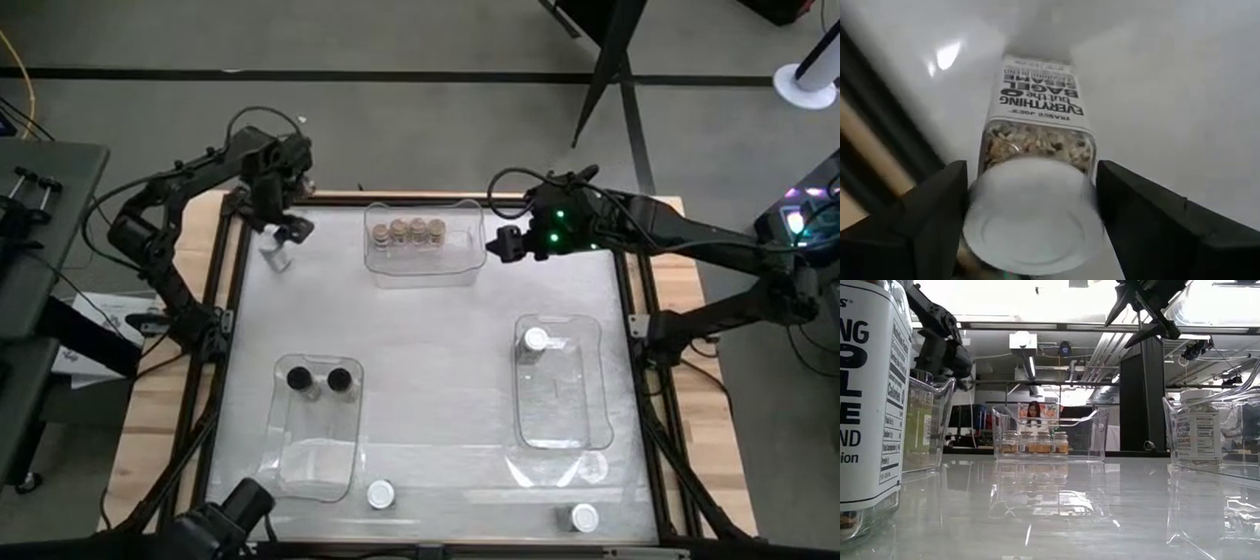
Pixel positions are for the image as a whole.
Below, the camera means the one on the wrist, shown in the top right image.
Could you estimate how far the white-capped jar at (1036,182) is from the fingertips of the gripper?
around 2.1 cm
